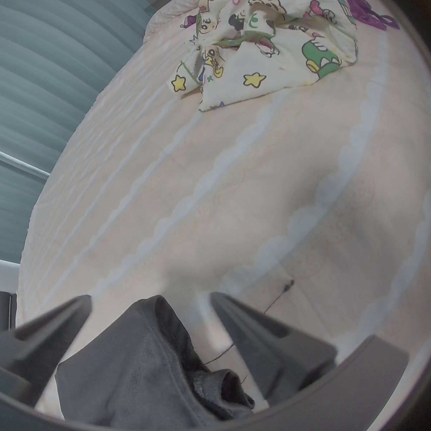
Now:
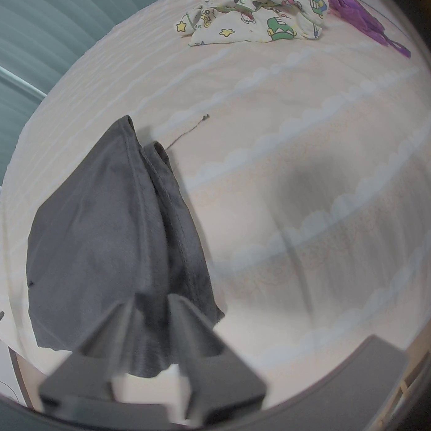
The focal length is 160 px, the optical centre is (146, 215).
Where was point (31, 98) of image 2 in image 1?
[35, 179]
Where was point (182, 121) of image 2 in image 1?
[244, 285]
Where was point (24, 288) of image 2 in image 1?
[60, 414]
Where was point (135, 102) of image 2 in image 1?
[148, 223]
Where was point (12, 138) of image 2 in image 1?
[24, 218]
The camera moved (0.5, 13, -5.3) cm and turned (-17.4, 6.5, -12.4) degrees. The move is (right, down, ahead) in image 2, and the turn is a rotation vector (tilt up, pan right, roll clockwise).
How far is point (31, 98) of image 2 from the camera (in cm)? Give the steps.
Same point in image 1: (35, 179)
Lens distortion: too large to triangulate
Depth ≈ 104.9 cm
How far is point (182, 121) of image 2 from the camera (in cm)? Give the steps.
Same point in image 1: (244, 285)
Lens distortion: too large to triangulate
Depth ≈ 15.9 cm
